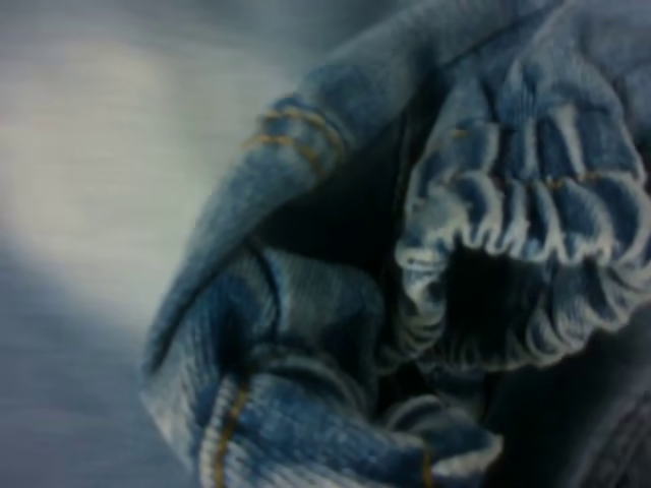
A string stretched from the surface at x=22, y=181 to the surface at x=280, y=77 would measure 82 mm.
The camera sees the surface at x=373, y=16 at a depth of 172 mm.
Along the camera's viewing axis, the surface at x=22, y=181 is 184 mm out.
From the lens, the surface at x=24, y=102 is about 178 mm away.
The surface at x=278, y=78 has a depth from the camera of 176 mm.
